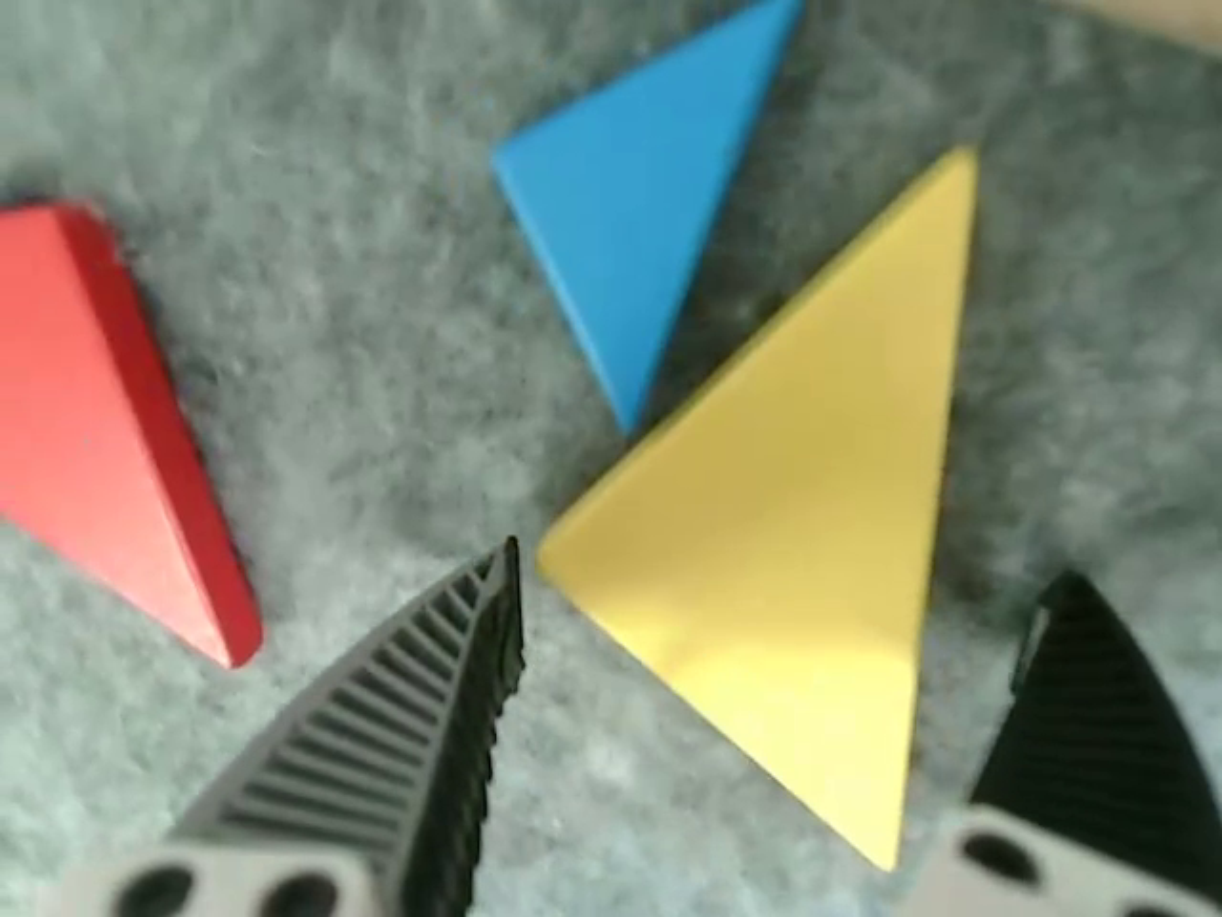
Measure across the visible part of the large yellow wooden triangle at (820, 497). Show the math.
Actual size ≈ 3.7 cm
Edge pixels: (607, 472), (937, 511)
Size in pixels = √((937 − 607)² + (511 − 472)²) = 332 px
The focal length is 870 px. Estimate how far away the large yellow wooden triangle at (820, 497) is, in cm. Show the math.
Distance = focal length × actual size ÷ size in pixels = 870 × 3.7 ÷ 332 = 9.7 cm
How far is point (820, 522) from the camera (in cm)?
9.9
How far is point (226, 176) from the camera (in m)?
0.101
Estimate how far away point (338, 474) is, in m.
0.114
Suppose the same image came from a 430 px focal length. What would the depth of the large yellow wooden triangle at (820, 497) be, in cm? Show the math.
Distance = focal length × actual size ÷ size in pixels = 430 × 3.7 ÷ 332 = 4.8 cm
